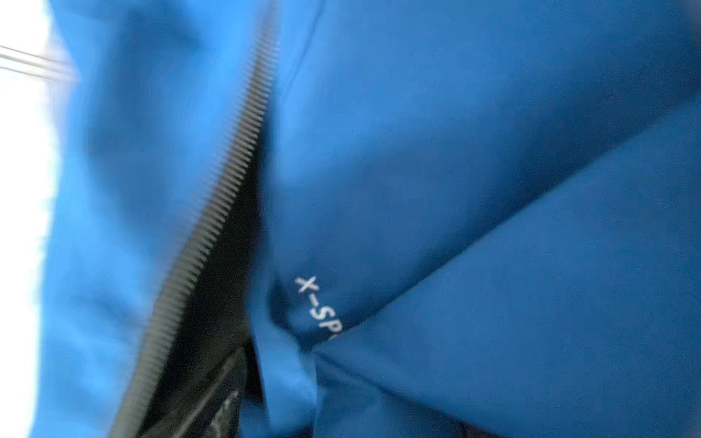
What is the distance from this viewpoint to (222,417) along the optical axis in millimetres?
77

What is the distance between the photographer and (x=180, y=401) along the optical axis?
0.229 ft

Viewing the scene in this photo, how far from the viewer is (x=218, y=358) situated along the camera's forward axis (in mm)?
105

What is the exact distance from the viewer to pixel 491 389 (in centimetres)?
7.6

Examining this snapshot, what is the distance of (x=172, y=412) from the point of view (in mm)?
64

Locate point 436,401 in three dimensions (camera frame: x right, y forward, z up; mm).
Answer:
(30, 79, -55)

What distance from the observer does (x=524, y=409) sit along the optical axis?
73 millimetres

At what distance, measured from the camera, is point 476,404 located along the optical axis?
73mm

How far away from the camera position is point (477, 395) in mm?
74

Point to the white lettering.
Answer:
[315,311]
